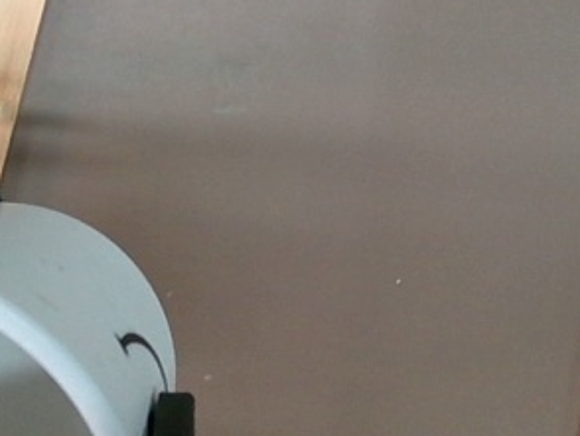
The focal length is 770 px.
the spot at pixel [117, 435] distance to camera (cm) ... 13.2
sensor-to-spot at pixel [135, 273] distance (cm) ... 20.3
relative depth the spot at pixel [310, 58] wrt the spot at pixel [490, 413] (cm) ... -8.8
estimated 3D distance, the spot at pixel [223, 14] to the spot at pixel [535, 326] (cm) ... 31.0
